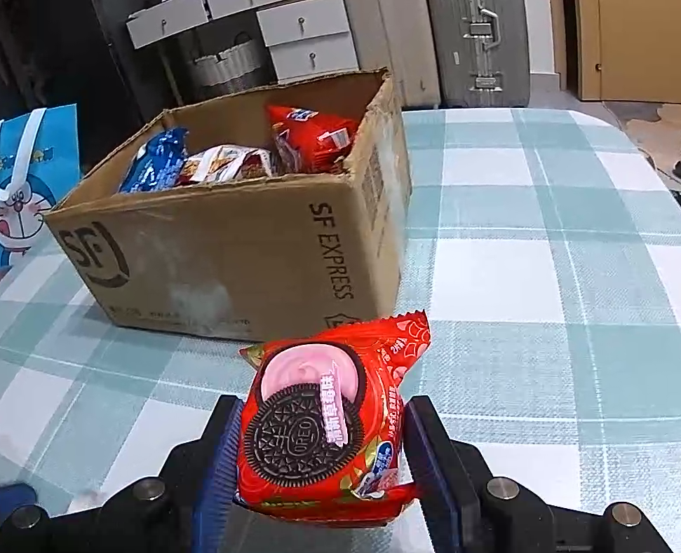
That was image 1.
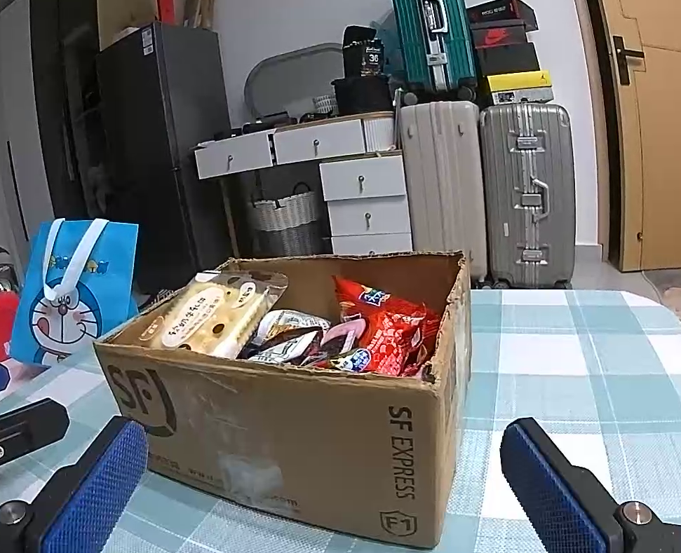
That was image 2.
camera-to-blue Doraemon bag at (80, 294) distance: 64.2 cm
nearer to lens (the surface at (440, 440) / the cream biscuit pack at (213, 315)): The surface at (440, 440)
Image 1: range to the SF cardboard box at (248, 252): 21.1 cm
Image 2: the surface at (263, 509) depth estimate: 23.7 cm
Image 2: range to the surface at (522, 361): 37.1 cm
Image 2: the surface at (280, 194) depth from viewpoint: 231.8 cm
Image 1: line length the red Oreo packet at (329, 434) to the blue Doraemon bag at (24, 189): 74.0 cm
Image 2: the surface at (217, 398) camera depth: 20.9 cm
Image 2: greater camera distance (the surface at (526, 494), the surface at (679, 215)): The surface at (679, 215)
